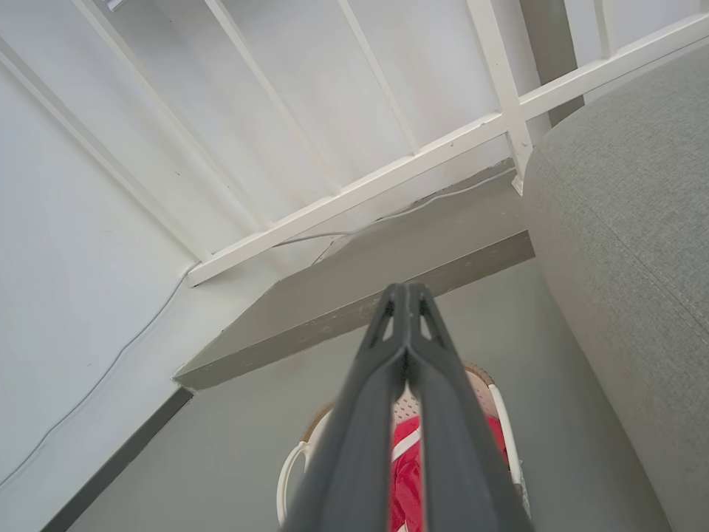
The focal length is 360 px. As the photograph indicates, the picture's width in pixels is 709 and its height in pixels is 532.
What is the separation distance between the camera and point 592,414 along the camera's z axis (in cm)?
43.5

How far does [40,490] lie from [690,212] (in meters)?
1.248

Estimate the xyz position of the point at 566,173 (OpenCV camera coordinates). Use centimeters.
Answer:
(20.7, -9.1, 33.4)

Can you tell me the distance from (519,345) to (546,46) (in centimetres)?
68.4

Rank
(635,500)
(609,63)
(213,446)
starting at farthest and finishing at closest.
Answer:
(213,446) > (609,63) > (635,500)

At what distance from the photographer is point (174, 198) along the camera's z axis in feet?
2.993

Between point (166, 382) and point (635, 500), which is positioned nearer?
point (635, 500)

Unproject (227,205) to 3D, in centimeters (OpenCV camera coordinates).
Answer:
(-32.9, -15.8, 98.3)

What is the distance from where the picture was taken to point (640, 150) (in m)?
0.269

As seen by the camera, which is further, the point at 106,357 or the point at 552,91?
the point at 106,357

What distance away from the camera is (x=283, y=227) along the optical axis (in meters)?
0.854

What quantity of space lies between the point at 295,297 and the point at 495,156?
0.638m

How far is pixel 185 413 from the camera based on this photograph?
97.7cm

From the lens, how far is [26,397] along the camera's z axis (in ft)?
2.668

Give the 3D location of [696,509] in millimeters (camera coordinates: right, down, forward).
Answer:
(204, 147, 188)

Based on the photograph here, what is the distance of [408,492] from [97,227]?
2.711 ft

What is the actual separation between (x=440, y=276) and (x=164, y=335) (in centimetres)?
70.1

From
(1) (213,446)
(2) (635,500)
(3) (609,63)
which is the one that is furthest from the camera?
(1) (213,446)

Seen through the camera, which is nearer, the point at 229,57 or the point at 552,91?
the point at 552,91

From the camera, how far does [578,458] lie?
413 mm

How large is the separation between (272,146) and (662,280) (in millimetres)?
946

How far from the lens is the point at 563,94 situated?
638 mm

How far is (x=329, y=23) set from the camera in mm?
829
